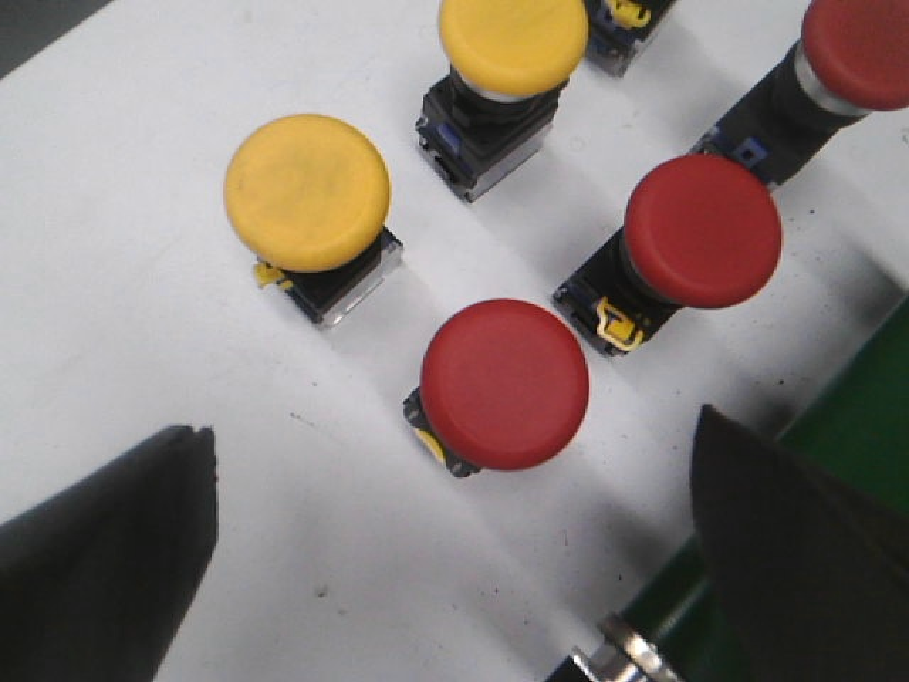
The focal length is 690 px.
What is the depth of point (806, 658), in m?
0.076
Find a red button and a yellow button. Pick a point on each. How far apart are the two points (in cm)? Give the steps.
Red button: pixel (503, 382), depth ~ 15.4 cm
Yellow button: pixel (307, 185), depth ~ 16.0 cm
Difference in the image plane ~ 6.3 cm
Depth difference = 16.0 - 15.4 = 0.6 cm
Straight-line distance = sqrt(difference in the image plane**2 + depth difference**2) = sqrt(6.3**2 + 0.6**2) = 6.3 cm
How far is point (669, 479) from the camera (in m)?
0.226
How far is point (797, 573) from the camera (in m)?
0.079
